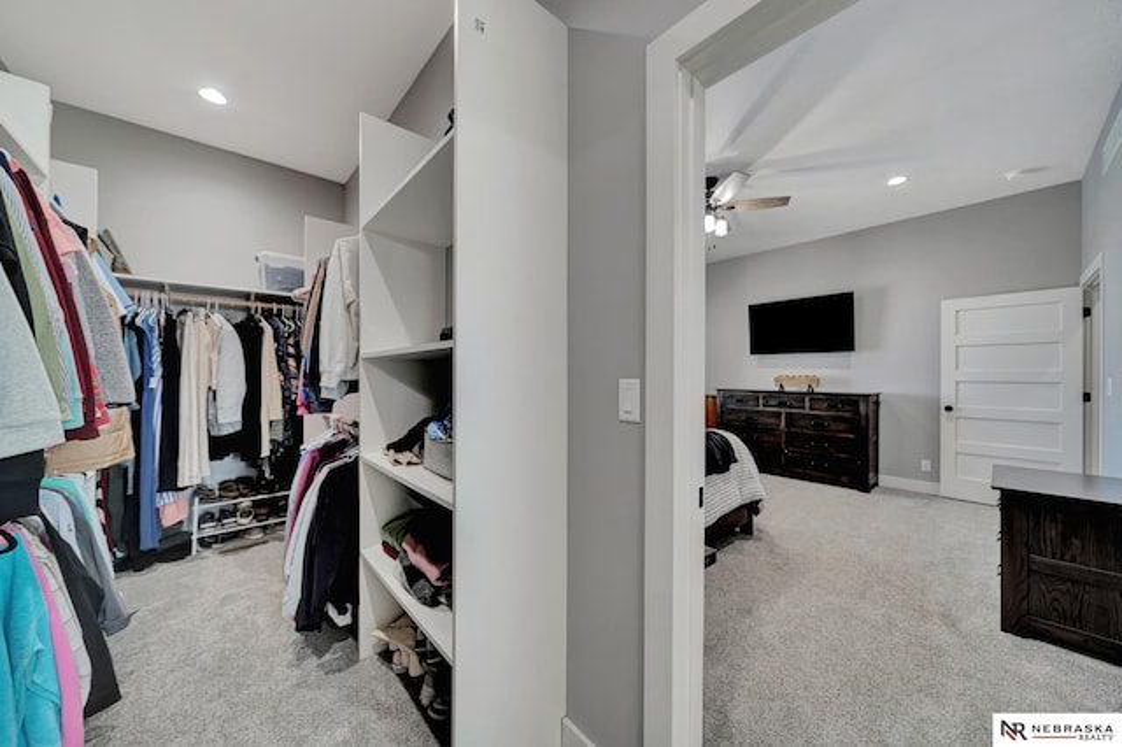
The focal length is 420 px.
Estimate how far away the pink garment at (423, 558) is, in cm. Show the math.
Opposite edges: (401, 544), (450, 580)
True size ≈ 20.3 cm
Size in the image = √((450 - 401)² + (580 - 544)²) = 61 px
Depth = focal length · true size / size in the image = 420 · 20.3 / 61 = 139.8 cm
